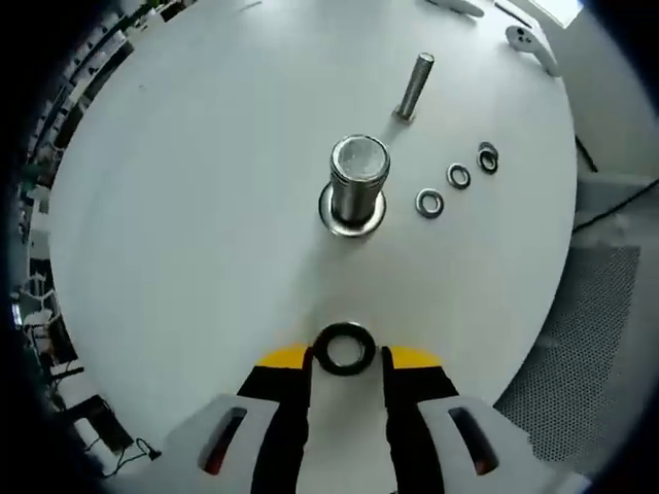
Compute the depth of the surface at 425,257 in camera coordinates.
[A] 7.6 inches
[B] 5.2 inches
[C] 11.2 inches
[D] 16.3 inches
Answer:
[B] 5.2 inches
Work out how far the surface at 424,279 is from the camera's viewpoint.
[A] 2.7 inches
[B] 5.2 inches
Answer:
[B] 5.2 inches
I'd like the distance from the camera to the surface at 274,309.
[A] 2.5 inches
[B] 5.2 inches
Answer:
[B] 5.2 inches
